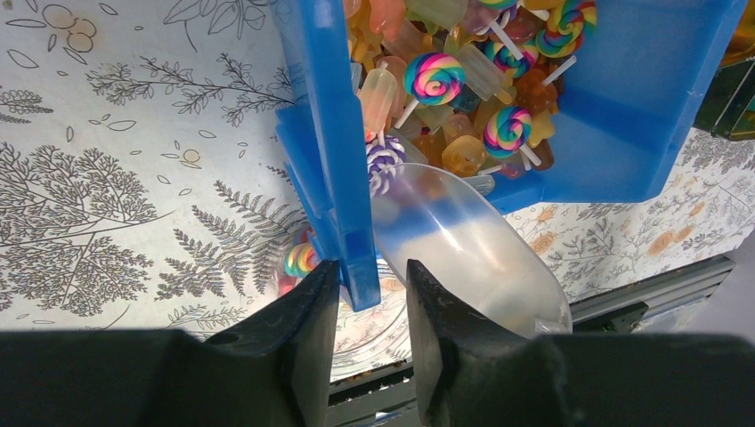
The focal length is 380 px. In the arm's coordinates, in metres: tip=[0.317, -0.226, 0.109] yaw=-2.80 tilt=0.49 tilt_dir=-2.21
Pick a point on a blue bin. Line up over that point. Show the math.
Blue bin: at (623, 107)
Where the gripper would land: (307, 162)
Offset right in the picture: about 0.119 m
Offset up in the picture: about 0.047 m
Picture right, in the arm's axes = (cos(yaw), sin(yaw)) = (cos(-2.80), sin(-2.80)) = (-0.942, -0.335)
Picture up, in the arm's axes = (-sin(yaw), cos(yaw)) = (0.335, -0.942)
Move = offset right * picture right + offset up * picture up = 0.119 * (-0.942, -0.335) + 0.047 * (0.335, -0.942) = (-0.096, -0.084) m
Target = tip + move = (0.317, -0.226) + (-0.096, -0.084) = (0.221, -0.310) m
Distance to move = sqrt((-0.096)^2 + (-0.084)^2) = 0.128 m
Lined up to begin with (within 0.02 m)? 0.128 >= 0.02, so no
